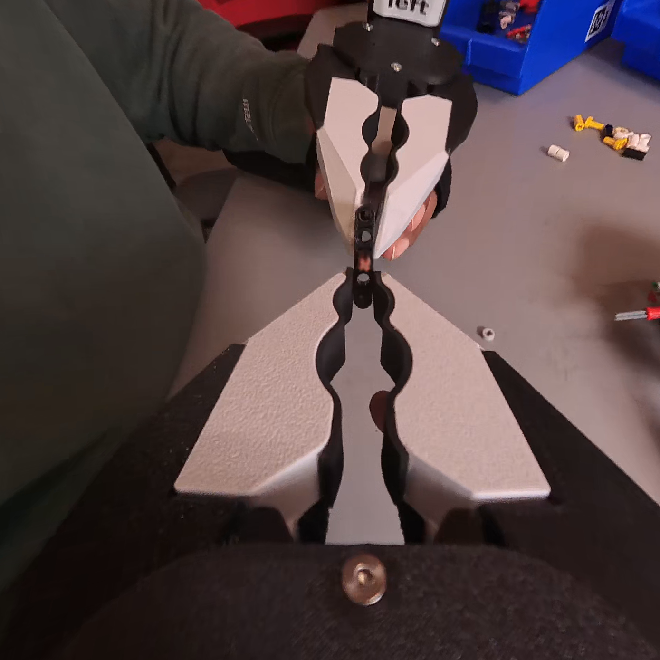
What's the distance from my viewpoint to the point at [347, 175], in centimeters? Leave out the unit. 15.9
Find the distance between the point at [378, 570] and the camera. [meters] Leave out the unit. 0.053
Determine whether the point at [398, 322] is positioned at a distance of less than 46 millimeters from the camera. No
